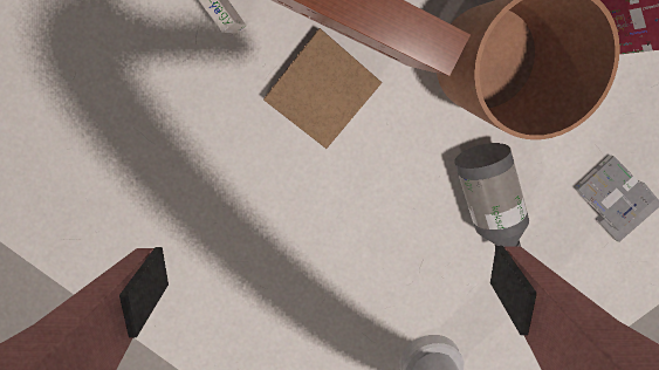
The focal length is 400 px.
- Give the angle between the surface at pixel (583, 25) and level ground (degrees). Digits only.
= 87
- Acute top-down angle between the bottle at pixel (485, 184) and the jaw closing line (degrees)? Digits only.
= 69
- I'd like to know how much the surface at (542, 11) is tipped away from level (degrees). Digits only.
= 87
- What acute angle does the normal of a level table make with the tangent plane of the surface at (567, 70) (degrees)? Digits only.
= 3
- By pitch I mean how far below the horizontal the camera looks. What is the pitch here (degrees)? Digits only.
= 69
